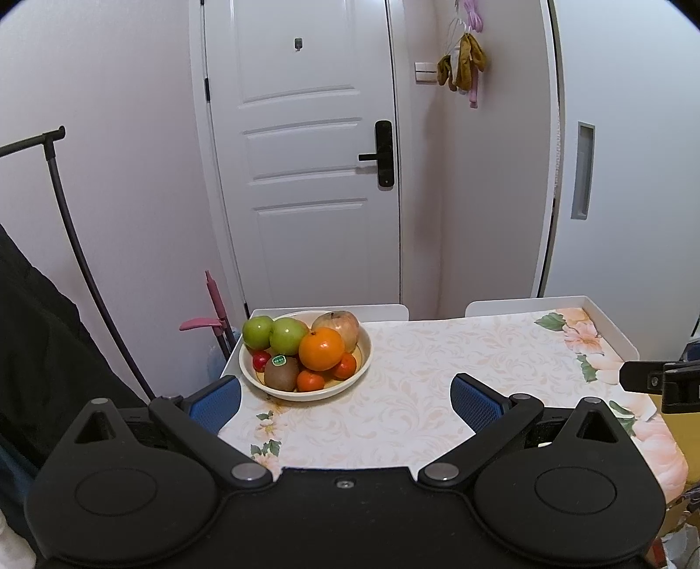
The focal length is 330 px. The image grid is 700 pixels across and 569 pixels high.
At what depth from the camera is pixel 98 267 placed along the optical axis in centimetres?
66.4

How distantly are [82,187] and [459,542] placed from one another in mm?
923

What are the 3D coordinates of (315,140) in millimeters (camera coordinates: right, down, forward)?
(-129, -662, 1203)

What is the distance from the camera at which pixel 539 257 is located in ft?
1.905

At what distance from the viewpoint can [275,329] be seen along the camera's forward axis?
0.440 metres

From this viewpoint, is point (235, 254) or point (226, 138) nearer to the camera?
point (226, 138)

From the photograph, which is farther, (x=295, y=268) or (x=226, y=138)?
(x=295, y=268)

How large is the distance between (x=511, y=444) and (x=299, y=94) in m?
1.376

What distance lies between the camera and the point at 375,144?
1203 mm

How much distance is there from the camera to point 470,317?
56.5 centimetres

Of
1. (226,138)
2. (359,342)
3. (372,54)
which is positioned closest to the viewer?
(359,342)

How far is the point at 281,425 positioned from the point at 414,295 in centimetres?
124.9

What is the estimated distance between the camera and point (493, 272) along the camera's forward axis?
84.4 cm

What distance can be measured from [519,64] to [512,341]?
571mm

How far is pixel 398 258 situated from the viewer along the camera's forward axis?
4.762ft

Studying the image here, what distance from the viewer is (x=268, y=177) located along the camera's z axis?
4.207ft

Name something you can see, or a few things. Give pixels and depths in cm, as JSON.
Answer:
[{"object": "black rack pole", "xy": [75, 245], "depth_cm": 39.6}, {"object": "kiwi", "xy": [281, 374], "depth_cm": 42.0}, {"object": "yellowish-red apple", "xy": [339, 326], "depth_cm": 46.5}, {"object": "fruit bowl", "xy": [306, 391], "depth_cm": 41.5}, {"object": "big orange", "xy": [322, 349], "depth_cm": 41.0}]

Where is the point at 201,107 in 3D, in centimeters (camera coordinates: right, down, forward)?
(-62.1, -83.8, 110.1)
